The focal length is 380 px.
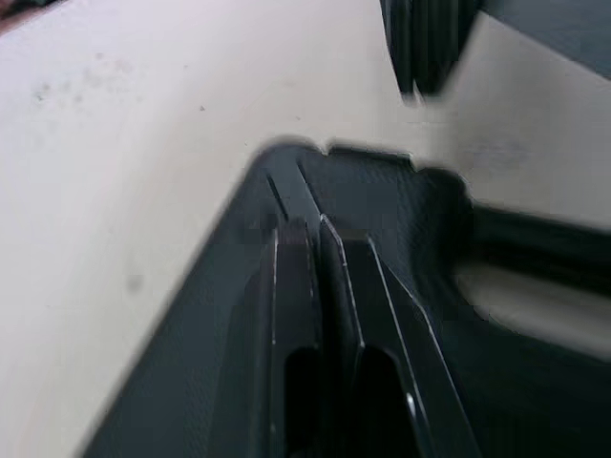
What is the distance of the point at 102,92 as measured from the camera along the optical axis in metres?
0.28

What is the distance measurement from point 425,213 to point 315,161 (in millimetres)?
38

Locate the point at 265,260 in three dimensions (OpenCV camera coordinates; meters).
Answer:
(-0.007, 0.007, 0.073)

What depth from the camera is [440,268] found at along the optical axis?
0.09 metres

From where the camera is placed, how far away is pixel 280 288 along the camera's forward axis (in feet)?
0.21

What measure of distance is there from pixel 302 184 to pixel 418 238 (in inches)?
1.50

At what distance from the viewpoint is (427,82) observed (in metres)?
0.11

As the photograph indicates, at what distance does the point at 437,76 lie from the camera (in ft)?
0.37

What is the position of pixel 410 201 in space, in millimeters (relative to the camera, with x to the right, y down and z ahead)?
(29, -7, 102)

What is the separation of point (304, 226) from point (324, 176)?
3.5 cm

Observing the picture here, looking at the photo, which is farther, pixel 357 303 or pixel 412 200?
pixel 412 200

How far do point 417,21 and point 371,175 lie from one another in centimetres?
4.4

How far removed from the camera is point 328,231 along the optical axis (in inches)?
3.23

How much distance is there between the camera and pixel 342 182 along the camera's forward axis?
11.2 cm

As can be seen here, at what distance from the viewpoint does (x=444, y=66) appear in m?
0.11

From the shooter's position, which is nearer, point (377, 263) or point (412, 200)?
point (377, 263)

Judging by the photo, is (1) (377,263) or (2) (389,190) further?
(2) (389,190)

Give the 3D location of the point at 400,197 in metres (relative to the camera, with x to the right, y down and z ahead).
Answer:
(0.027, -0.008, 0.104)

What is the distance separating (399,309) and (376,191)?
5.2cm

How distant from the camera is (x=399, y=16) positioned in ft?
0.35
